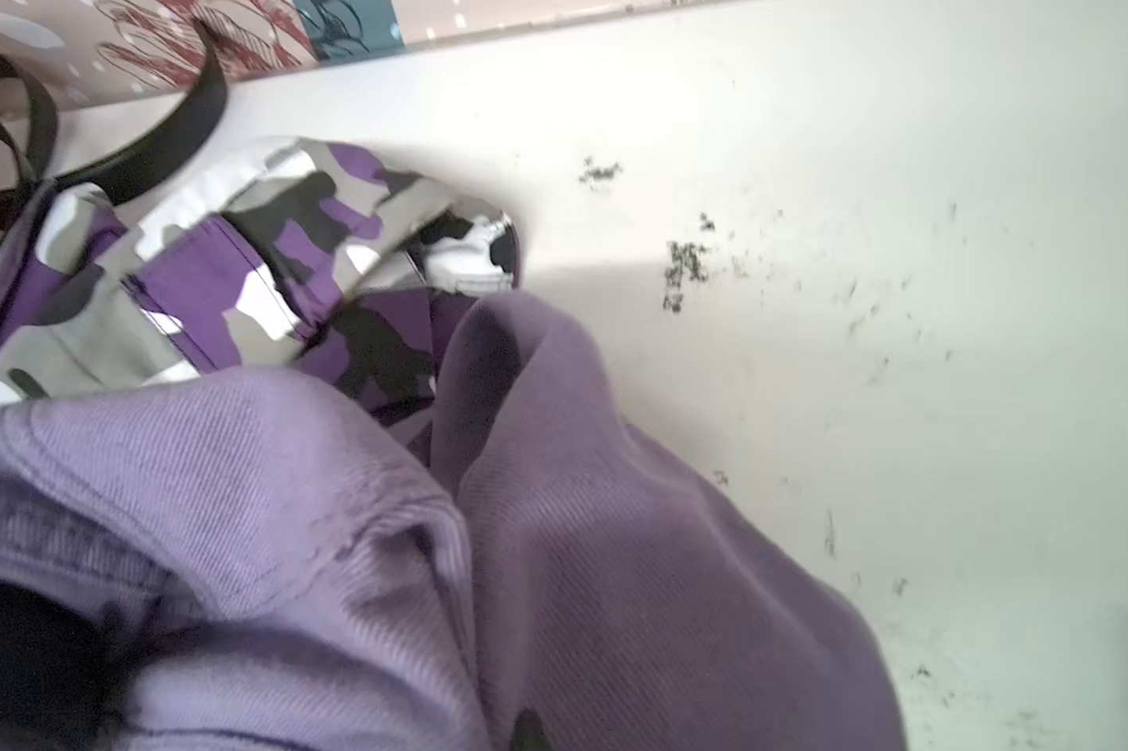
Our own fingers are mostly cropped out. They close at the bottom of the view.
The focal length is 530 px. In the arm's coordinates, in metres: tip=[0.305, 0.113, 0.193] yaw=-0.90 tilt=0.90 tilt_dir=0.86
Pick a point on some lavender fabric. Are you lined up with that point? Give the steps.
Lavender fabric: pixel (334, 592)
Where the gripper would land if lowered straight down: (494, 739)
Error right in the image ≈ -0.023 m
Error up in the image ≈ 0.022 m
Image right, in the arm's axes = (cos(yaw), sin(yaw)) = (cos(-0.90), sin(-0.90)) = (0.622, -0.783)
Image up, in the arm's axes = (-sin(yaw), cos(yaw)) = (0.783, 0.622)
Move = error right × image right + error up × image up = -0.023 × (0.622, -0.783) + 0.022 × (0.783, 0.622) = (0.003, 0.032) m
Target = tip + move = (0.305, 0.113) + (0.003, 0.032) = (0.308, 0.145) m
Distance to move = √(0.003² + 0.032²) = 0.032 m
Lined up (within 0.02 m)? 0.032 ≥ 0.02, so no
